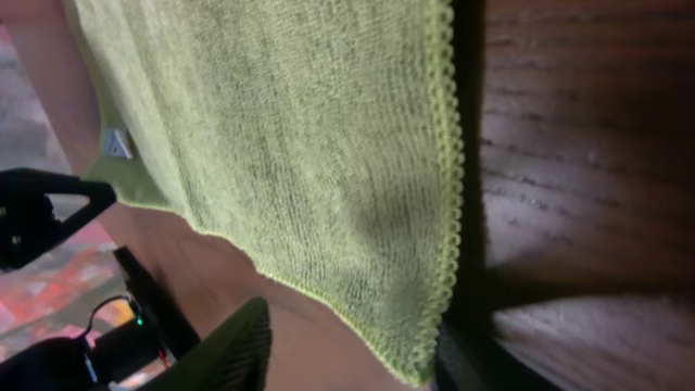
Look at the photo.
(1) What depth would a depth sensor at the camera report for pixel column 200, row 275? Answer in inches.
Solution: 10.7 inches
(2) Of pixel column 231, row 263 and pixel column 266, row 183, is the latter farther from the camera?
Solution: nope
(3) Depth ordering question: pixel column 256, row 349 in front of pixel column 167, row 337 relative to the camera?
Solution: yep
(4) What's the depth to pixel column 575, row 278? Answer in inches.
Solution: 2.5 inches
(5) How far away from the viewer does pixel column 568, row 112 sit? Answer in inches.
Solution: 2.1 inches
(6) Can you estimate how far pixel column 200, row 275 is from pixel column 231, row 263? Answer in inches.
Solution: 3.3 inches
